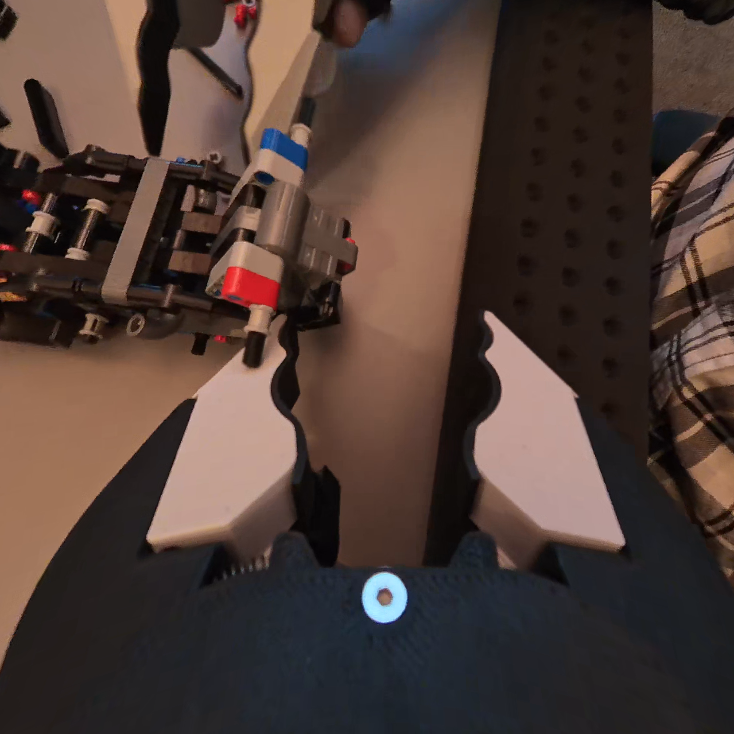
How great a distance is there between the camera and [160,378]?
0.17 metres

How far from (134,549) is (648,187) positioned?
263mm

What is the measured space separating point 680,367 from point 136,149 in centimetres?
28.8

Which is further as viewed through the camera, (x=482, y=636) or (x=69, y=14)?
(x=69, y=14)

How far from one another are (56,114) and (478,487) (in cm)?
26.1

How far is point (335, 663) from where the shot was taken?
0.05 metres

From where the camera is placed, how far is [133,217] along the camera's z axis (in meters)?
0.12

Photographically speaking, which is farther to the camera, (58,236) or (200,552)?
(58,236)

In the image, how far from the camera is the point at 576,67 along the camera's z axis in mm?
192

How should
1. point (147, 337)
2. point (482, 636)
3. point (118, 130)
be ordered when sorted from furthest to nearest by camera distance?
point (118, 130)
point (147, 337)
point (482, 636)

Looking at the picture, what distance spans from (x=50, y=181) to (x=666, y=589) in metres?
0.20

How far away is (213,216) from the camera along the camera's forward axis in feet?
0.42

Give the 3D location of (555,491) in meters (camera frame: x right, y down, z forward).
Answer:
(0.036, 0.023, 0.066)

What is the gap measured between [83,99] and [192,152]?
6.1 cm

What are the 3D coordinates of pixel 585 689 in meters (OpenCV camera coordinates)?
(0.026, 0.037, 0.042)

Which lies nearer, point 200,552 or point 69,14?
point 200,552

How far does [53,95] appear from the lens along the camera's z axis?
0.617ft

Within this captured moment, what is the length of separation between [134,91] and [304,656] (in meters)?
0.19

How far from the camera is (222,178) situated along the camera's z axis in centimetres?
13.1

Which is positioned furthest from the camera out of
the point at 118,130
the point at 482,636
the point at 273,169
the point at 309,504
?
the point at 118,130

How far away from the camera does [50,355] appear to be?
17.1cm

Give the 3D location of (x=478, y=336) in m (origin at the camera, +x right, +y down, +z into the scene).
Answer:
(0.055, -0.015, 0.171)

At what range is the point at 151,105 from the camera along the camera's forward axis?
5.76 inches
